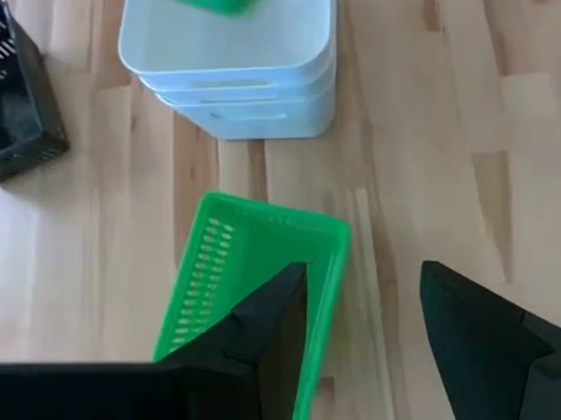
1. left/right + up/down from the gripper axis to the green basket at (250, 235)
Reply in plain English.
The in-plane displacement from the gripper axis to the green basket at (250, 235) amounts to 8.1 centimeters left and 8.0 centimeters down.
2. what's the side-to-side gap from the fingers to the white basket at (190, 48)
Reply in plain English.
Lining my fingers up with the white basket at (190, 48) takes a sideways move of 11.2 centimeters left.
